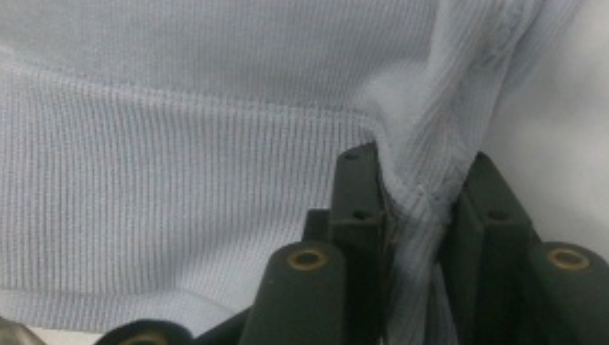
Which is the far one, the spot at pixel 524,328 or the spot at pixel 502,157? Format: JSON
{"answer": "spot at pixel 502,157"}
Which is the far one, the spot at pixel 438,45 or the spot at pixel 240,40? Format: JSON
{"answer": "spot at pixel 240,40"}
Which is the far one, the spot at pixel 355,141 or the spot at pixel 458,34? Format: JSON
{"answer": "spot at pixel 355,141"}
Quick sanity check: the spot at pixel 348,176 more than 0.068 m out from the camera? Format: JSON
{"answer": true}
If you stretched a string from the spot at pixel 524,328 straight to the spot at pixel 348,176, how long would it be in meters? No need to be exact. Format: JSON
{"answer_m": 0.04}
